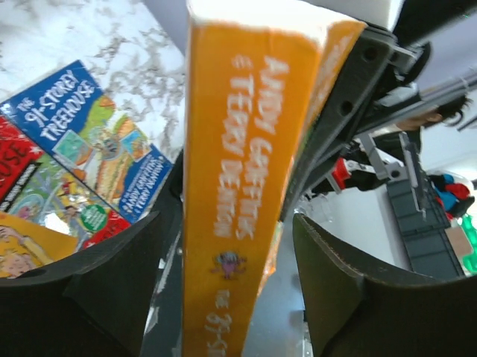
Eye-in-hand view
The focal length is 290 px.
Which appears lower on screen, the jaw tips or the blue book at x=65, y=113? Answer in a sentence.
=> The jaw tips are lower in the photo.
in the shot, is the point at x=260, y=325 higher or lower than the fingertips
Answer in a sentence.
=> The point at x=260, y=325 is lower in the shot.
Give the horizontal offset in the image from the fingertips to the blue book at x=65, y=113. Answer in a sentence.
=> Measured sideways from the fingers, the position of the blue book is 0.209 m left.
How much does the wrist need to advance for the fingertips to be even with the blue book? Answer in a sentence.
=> The along-axis distance from the fingertips to the blue book works out to 0.212 m.
